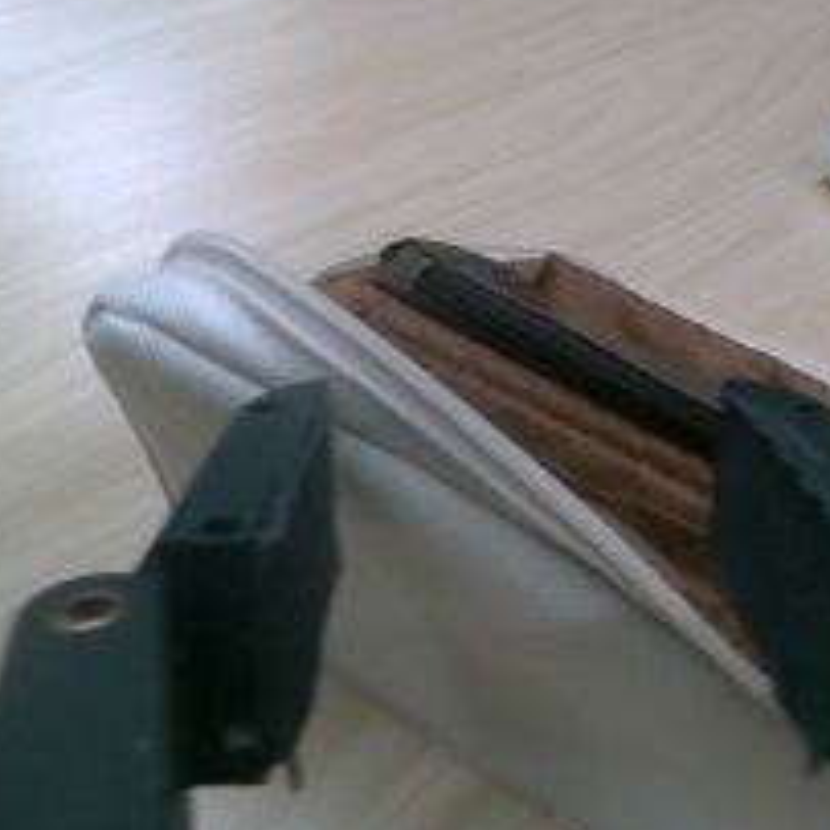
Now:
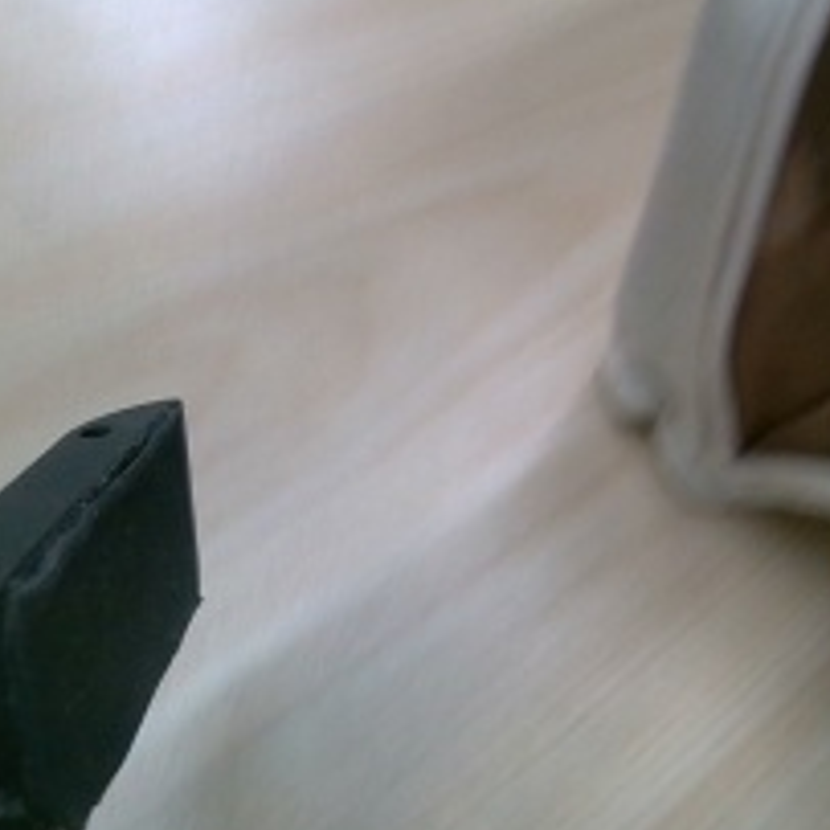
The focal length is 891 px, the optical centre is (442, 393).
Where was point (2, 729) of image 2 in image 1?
on the gripper
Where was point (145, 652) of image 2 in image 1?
on the gripper
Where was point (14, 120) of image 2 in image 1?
out of view
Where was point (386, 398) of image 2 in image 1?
out of view
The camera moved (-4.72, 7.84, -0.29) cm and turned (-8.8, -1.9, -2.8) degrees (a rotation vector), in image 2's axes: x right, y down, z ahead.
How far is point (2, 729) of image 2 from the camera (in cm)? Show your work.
Same point in image 1: it moves with the camera, so can't triangulate
Depth ≈ 6.3 cm
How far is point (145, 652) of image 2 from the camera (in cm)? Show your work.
Same point in image 1: it moves with the camera, so can't triangulate
Depth ≈ 8.5 cm
